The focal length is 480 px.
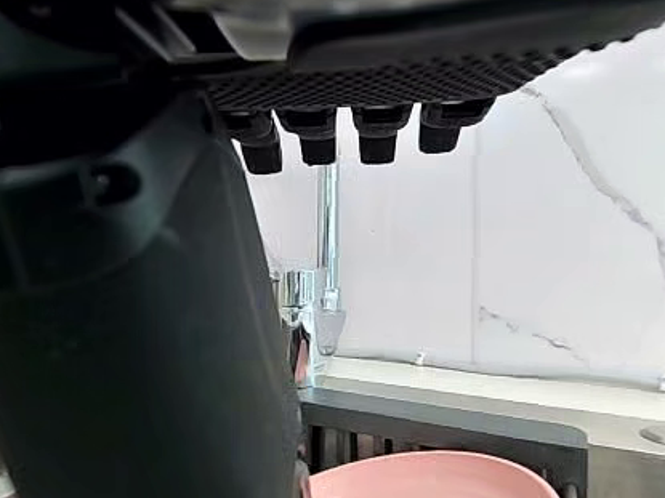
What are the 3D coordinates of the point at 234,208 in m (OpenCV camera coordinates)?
(-0.013, -0.005, 0.062)

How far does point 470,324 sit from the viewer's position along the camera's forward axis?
0.480m

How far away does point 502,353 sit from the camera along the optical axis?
0.466 meters

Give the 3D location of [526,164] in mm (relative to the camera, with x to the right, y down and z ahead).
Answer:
(188, -82, 461)

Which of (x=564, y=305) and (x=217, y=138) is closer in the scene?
(x=217, y=138)

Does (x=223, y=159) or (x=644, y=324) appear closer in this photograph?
(x=223, y=159)

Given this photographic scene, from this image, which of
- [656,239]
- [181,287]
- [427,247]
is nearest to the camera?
[181,287]

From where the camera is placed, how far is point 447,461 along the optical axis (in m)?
0.283

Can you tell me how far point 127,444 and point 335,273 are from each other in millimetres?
490

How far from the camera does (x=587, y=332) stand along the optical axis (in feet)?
1.430

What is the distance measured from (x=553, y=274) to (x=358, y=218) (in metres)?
0.207

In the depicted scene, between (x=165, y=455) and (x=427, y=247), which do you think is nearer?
(x=165, y=455)

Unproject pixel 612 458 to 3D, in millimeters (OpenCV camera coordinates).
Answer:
(172, 129, 293)

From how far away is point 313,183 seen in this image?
558 mm

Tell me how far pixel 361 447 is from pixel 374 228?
0.244 metres

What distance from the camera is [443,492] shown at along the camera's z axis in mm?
276

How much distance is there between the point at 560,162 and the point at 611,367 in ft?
0.632

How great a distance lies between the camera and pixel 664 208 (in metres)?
0.413

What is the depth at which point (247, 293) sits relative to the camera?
0.202ft

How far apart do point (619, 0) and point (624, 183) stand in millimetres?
445

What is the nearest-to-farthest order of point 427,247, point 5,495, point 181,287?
1. point 181,287
2. point 5,495
3. point 427,247

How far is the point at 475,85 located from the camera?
0.249ft

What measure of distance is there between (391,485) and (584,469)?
11.5 cm
